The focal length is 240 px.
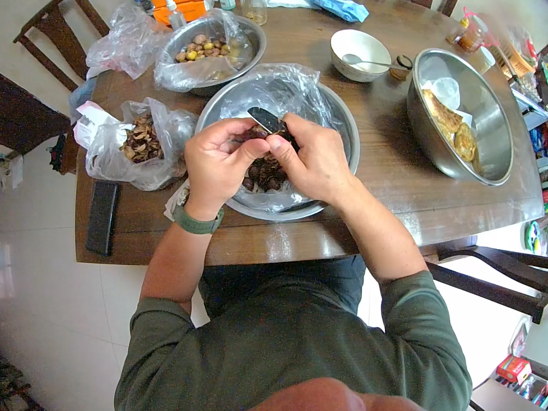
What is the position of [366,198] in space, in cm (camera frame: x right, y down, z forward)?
(12.3, -1.0, 29.6)

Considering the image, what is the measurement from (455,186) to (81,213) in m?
0.902

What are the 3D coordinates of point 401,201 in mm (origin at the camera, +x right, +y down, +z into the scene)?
(259, -9, 425)

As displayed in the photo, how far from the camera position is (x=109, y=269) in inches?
48.99

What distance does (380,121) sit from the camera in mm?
456

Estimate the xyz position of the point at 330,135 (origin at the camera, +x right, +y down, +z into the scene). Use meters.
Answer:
(0.065, -0.079, 0.256)

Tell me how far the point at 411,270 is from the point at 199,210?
0.336 meters

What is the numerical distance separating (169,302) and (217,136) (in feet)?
0.892

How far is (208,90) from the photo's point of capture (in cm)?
43.8

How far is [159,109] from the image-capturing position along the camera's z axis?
0.351 m

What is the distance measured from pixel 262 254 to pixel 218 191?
189 millimetres

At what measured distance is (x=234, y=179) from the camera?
0.256m

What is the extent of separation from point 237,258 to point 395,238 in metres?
0.273

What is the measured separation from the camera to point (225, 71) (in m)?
0.423

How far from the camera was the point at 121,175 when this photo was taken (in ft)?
1.055

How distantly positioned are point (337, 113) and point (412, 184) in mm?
219

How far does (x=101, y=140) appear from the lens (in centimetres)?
32.3

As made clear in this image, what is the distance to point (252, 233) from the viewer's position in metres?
0.415
